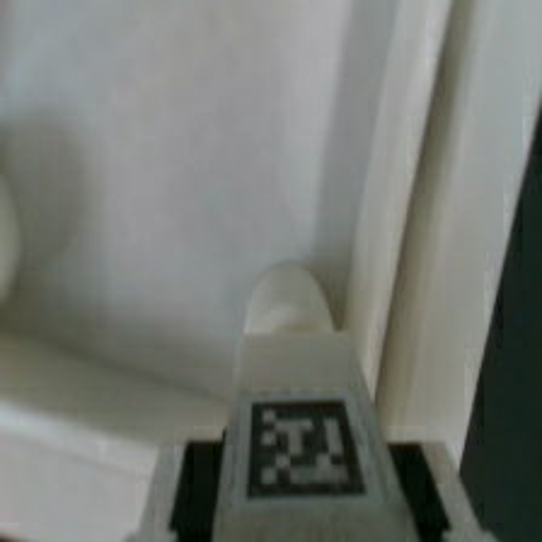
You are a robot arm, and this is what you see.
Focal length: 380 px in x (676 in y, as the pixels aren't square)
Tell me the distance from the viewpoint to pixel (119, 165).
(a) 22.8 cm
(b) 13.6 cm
(b) 13.6 cm
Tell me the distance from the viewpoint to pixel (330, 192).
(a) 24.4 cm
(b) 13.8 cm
(b) 13.8 cm
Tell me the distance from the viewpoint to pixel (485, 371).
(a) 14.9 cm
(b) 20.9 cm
(a) 14.9 cm
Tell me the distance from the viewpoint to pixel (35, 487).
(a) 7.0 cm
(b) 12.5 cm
(b) 12.5 cm
